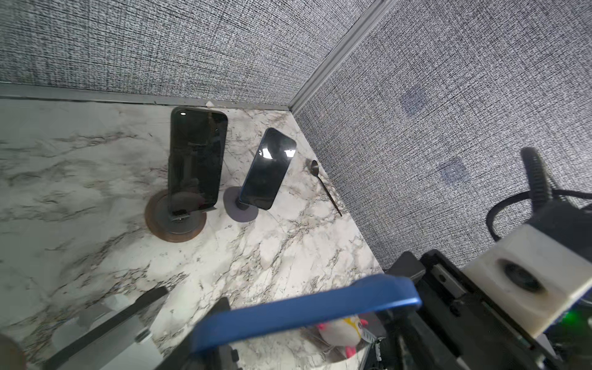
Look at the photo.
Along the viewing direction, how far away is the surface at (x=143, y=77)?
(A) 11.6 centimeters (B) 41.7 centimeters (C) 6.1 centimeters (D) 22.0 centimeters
B
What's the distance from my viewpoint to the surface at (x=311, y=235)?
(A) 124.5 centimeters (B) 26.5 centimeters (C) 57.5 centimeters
C
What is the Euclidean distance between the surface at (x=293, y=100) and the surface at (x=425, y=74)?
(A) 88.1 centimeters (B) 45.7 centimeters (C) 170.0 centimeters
B
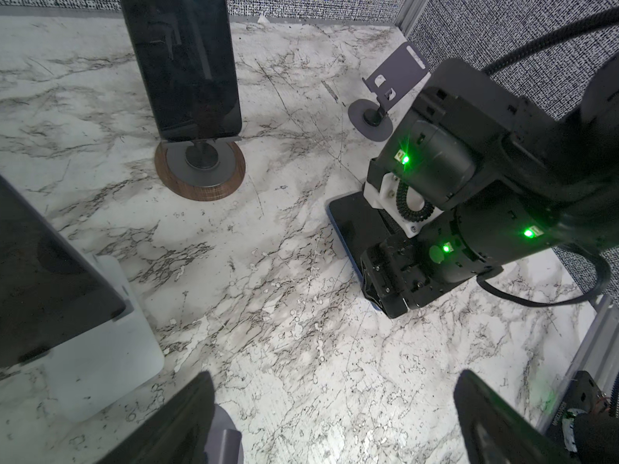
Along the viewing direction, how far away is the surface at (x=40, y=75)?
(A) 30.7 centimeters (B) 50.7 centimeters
A
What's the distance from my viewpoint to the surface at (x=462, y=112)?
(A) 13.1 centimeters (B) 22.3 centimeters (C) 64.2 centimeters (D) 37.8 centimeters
A
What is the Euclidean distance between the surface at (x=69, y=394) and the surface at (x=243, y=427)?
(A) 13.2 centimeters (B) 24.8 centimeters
A
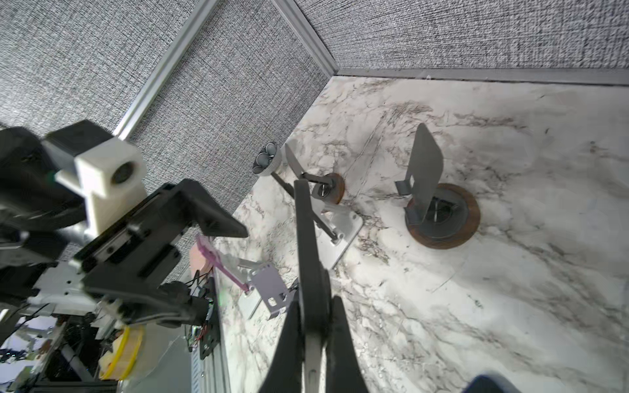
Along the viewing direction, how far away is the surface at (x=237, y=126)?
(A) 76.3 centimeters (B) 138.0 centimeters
A
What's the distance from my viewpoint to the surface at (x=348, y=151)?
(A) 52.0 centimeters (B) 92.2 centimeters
A
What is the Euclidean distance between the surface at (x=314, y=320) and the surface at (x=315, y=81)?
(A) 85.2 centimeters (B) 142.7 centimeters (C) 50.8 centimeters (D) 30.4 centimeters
A
